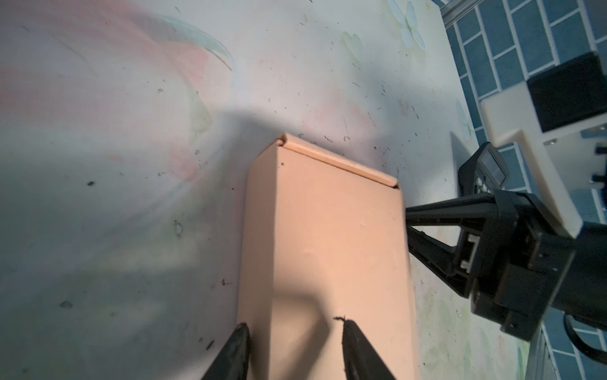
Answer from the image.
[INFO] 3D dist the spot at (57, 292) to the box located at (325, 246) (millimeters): 112
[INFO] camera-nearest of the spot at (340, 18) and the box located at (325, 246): box located at (325, 246)
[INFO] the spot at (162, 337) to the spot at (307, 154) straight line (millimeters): 110
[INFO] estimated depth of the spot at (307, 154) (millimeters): 117
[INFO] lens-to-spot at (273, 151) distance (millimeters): 112
